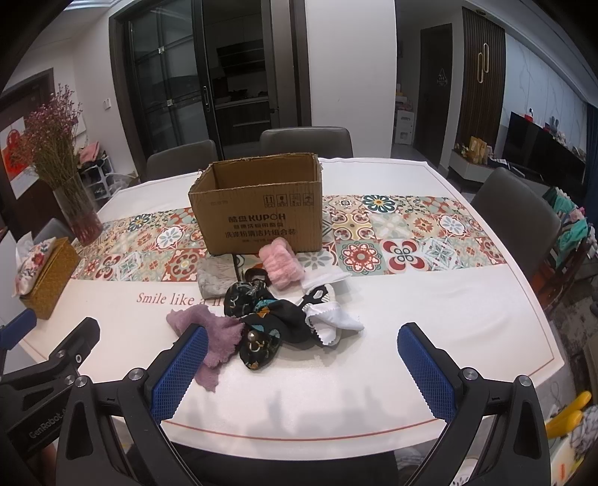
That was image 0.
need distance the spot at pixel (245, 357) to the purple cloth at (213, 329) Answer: Close to 6.5 centimetres.
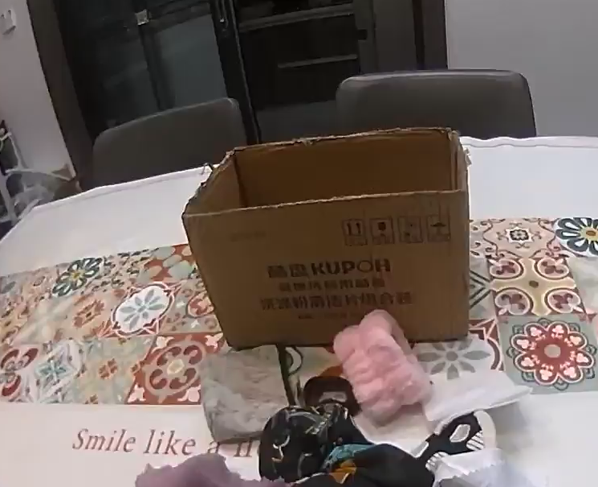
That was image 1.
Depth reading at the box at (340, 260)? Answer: I'd say 40.4 centimetres.
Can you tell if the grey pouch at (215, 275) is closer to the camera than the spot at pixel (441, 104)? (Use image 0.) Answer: Yes
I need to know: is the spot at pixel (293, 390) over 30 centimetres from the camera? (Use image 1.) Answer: Yes
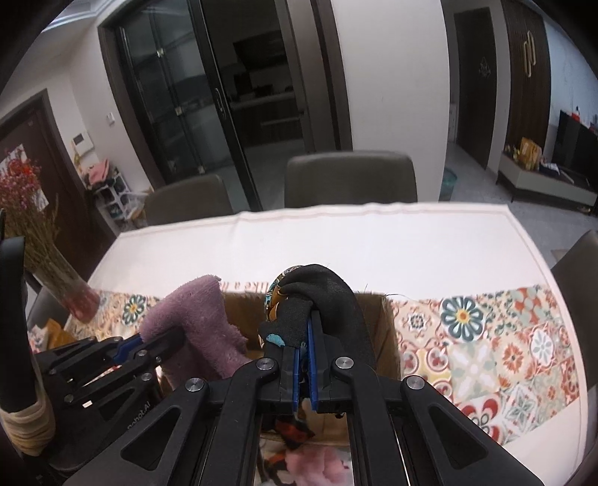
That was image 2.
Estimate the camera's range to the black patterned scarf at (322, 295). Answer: 12.0 centimetres, roughly.
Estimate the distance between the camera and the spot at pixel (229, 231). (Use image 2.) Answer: Close to 61.3 centimetres.
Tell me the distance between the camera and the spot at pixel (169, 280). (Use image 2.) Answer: Roughly 52.4 centimetres.
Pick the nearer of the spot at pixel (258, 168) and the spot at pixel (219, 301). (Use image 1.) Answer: Looks like the spot at pixel (219, 301).
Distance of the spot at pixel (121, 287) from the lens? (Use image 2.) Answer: Maybe 54.1 centimetres.
